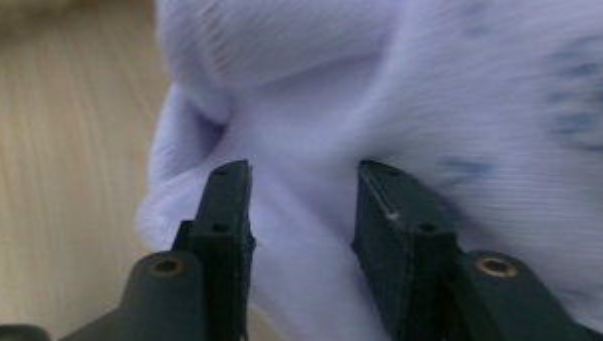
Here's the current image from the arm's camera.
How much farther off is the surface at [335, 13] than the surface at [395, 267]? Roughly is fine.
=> Relative to the camera, the surface at [335, 13] is deeper than the surface at [395, 267] by 3 centimeters.
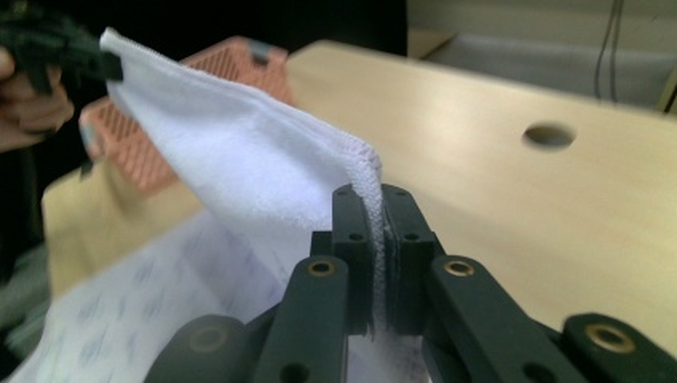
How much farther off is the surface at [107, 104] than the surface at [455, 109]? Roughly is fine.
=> Relative to the camera, the surface at [107, 104] is deeper than the surface at [455, 109] by 12 centimeters.
